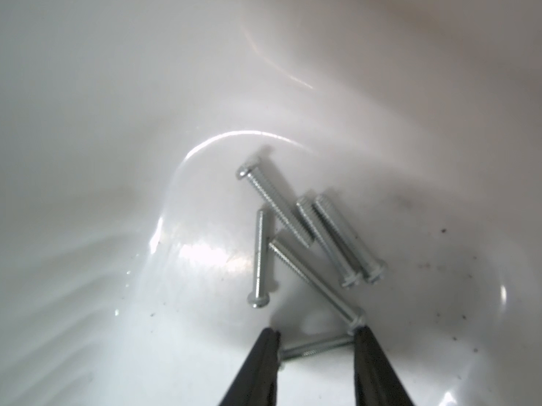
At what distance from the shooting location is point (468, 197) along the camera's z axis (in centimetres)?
7.4

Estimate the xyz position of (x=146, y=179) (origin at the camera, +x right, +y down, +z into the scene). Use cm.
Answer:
(-4.0, -0.7, 8.7)

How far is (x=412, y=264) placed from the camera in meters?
0.082

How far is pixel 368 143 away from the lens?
0.247 ft

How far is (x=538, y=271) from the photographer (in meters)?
0.076

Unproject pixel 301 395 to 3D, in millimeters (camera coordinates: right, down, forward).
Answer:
(13, 74, 100)

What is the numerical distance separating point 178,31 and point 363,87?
55 millimetres

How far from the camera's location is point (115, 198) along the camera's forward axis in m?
0.089

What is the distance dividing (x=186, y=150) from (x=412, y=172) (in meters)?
0.073

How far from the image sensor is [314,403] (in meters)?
0.100

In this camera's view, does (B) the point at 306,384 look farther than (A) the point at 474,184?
Yes

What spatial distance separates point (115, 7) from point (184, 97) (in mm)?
27

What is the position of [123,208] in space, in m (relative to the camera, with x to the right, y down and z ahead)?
(-0.049, 0.002, 0.090)

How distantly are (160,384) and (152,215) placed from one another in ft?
0.221

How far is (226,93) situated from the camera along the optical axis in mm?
77

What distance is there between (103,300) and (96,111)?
6.3 centimetres

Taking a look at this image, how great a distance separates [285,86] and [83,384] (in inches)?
5.25

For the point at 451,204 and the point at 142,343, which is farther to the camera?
the point at 142,343

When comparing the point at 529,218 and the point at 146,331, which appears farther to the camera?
the point at 146,331

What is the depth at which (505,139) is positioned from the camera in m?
0.069

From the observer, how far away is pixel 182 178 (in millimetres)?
86
